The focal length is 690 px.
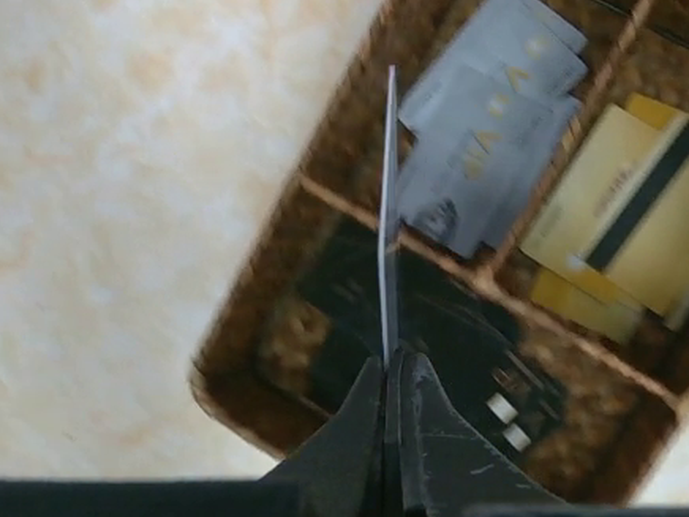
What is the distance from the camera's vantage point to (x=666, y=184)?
322 millimetres

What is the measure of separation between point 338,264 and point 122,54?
0.180 meters

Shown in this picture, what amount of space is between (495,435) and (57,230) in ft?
0.915

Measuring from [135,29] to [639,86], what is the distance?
28.1cm

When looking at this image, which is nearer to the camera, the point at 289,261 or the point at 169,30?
the point at 289,261

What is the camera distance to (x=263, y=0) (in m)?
0.387

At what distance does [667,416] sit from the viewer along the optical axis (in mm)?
265

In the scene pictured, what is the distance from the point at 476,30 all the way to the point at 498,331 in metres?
0.154

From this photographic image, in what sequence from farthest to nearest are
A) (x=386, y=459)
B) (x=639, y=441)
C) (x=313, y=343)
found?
(x=313, y=343), (x=639, y=441), (x=386, y=459)

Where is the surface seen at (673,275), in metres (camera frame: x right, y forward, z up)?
(0.161, 0.321, -0.008)

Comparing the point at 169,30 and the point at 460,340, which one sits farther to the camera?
the point at 169,30

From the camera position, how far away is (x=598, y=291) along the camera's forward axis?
33.1 centimetres

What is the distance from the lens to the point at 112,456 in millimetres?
407

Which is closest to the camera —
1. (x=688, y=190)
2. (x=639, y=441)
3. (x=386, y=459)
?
(x=386, y=459)

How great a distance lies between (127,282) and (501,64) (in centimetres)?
24.2

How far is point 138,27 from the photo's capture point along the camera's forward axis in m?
0.407

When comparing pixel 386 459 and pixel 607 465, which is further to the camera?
pixel 607 465

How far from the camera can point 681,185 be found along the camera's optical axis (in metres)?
0.320

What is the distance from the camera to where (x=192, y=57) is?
1.305 ft

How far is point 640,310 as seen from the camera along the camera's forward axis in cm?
32.6

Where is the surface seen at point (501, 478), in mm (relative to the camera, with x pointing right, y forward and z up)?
(20, 83, -28)

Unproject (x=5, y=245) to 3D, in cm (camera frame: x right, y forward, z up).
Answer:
(-20.3, 42.7, 0.7)

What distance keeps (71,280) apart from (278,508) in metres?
0.412
